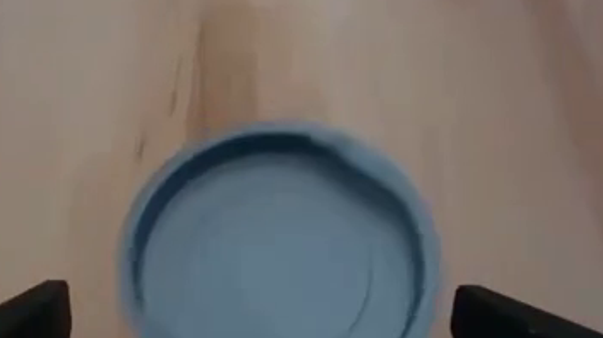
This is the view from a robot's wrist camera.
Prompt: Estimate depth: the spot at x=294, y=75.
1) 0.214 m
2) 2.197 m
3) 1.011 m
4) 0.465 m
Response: 1) 0.214 m

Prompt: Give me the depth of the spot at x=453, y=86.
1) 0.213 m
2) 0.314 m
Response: 1) 0.213 m

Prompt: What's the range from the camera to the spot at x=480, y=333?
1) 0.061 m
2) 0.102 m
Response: 2) 0.102 m

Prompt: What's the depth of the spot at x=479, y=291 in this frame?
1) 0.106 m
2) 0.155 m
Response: 1) 0.106 m

